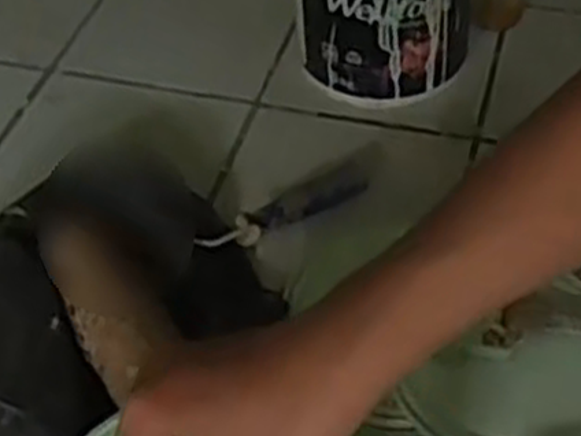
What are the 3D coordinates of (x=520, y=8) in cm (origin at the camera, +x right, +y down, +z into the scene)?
(23.8, -21.6, 107.6)

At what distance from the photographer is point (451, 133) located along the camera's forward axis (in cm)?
98.6

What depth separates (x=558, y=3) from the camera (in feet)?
3.549

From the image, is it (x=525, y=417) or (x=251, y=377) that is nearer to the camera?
(x=251, y=377)

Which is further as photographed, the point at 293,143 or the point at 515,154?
the point at 293,143

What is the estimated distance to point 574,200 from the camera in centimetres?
40.0

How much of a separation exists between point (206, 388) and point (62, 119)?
0.615 meters

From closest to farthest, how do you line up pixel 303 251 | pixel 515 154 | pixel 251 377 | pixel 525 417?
pixel 515 154
pixel 251 377
pixel 525 417
pixel 303 251

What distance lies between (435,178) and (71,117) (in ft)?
1.148

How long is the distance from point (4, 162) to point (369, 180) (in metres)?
0.332

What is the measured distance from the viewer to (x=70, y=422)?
755 mm

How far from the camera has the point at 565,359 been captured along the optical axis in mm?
763

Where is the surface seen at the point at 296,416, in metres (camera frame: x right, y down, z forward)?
(0.003, 0.081, 0.452)

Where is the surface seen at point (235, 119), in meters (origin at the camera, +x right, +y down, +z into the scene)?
(-0.051, -0.092, 1.001)

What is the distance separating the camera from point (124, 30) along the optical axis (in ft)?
3.697

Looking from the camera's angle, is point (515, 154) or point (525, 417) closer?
point (515, 154)

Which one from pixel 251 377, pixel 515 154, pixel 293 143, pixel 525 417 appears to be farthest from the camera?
pixel 293 143

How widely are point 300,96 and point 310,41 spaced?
0.056 metres

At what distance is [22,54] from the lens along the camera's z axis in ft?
3.610

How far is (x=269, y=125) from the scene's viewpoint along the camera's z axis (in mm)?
1002

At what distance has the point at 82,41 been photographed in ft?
3.640

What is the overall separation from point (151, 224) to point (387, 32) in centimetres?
26.5

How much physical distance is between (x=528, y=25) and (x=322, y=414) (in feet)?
2.382
